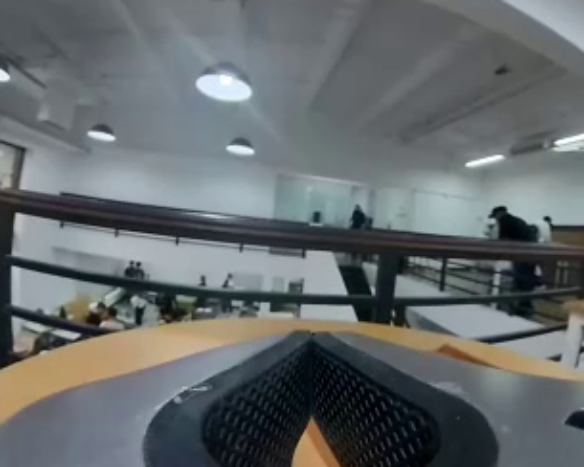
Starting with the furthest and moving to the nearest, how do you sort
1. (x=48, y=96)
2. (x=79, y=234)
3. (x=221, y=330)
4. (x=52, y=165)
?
(x=79, y=234) → (x=52, y=165) → (x=48, y=96) → (x=221, y=330)

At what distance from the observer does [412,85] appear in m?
3.974

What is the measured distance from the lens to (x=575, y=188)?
4081 mm

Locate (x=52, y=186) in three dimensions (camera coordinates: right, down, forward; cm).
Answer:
(-515.2, -85.1, 522.2)

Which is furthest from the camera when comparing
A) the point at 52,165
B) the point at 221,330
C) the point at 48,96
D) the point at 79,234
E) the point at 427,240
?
the point at 79,234

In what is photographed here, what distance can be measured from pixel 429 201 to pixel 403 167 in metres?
0.963

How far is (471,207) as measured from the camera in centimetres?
587.8

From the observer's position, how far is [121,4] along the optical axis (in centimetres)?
259.8

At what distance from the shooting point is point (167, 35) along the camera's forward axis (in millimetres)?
3259

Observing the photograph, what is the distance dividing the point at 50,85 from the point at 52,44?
104.8cm

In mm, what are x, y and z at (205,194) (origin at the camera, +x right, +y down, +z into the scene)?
(-1774, -783, 5808)

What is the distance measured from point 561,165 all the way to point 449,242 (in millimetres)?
5922

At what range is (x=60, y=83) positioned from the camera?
317.9 cm

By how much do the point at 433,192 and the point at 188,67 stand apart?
5485mm

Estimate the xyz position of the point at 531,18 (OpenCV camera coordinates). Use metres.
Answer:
(1.209, -1.045, 0.942)

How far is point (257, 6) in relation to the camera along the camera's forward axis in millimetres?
2704

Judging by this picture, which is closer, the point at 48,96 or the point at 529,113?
the point at 48,96

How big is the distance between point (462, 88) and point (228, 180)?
464.9 centimetres

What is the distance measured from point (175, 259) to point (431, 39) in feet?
20.543

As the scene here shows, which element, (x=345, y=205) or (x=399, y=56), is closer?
(x=399, y=56)

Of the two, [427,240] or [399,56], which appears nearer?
[427,240]

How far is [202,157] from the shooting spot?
5728mm

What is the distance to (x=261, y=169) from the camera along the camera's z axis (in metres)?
5.901
